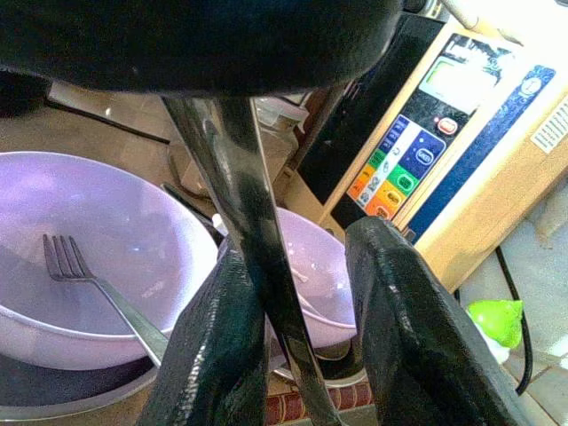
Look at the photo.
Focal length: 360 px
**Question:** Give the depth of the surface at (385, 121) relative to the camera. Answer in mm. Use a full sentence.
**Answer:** The surface at (385, 121) has a depth from the camera of 378mm.

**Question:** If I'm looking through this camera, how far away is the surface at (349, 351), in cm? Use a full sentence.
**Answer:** The range from the camera to the surface at (349, 351) is 29.1cm.

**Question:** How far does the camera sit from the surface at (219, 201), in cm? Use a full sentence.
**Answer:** The surface at (219, 201) sits 6.0cm from the camera.

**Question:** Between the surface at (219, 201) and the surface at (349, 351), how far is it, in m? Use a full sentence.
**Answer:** The surface at (219, 201) lies at a distance from the surface at (349, 351) of about 0.267m.

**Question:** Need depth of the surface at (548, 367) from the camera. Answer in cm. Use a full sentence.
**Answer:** The camera sees the surface at (548, 367) at a depth of 36.4cm.

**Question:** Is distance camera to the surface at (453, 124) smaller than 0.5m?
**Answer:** Yes

